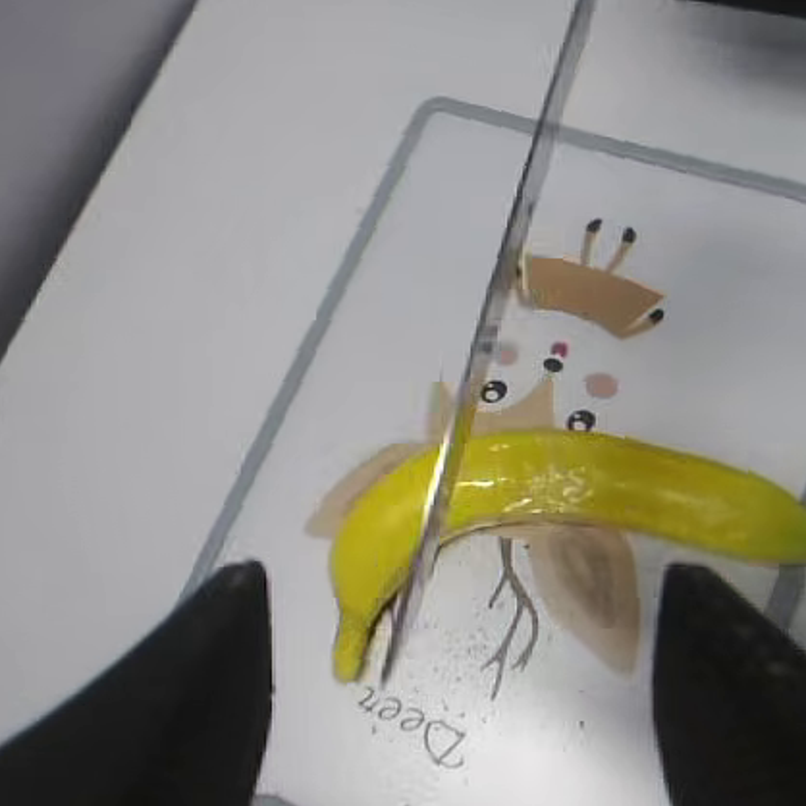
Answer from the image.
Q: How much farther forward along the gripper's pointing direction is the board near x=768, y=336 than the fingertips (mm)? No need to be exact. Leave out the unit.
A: 253
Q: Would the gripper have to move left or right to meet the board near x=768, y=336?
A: right
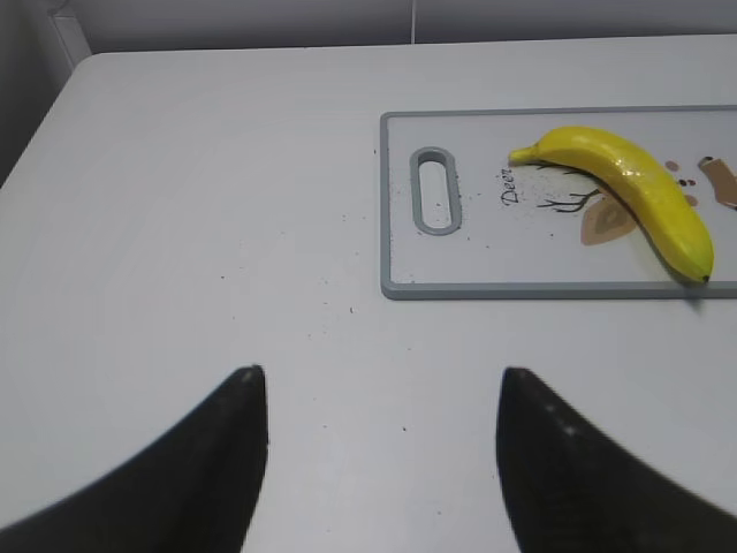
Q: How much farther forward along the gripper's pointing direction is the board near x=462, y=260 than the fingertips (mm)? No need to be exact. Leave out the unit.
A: 305
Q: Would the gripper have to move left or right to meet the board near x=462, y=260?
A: right
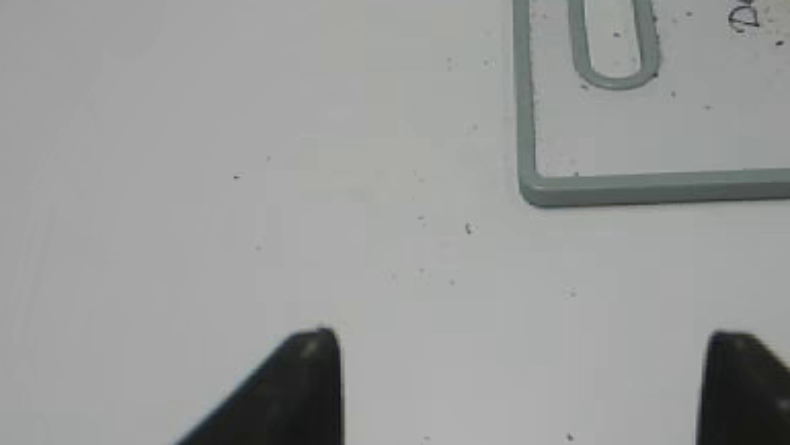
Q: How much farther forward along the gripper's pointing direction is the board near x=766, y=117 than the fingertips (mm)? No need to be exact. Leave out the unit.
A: 309
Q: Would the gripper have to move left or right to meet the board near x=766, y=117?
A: right
